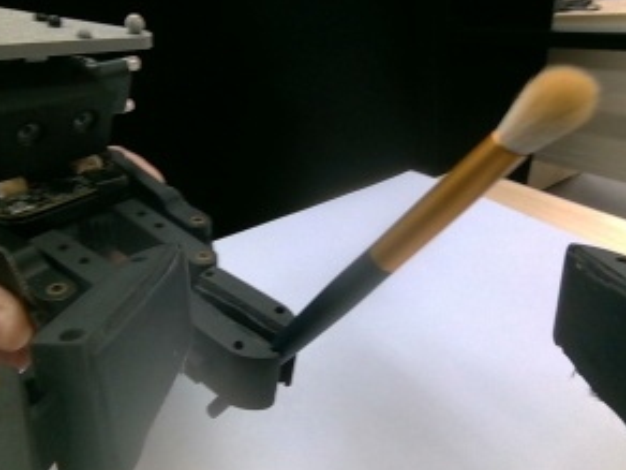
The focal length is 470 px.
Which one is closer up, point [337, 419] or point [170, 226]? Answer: Point [170, 226].
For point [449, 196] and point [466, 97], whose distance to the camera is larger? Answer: Point [466, 97].
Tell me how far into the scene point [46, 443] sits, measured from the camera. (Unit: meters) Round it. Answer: 0.06 meters.
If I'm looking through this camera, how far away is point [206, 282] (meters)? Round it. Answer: 0.15 meters.
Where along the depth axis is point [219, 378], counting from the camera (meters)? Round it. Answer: 0.13 meters.
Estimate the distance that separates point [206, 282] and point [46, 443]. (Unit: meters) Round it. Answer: 0.09 meters.
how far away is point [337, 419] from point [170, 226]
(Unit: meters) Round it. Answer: 0.18 meters.
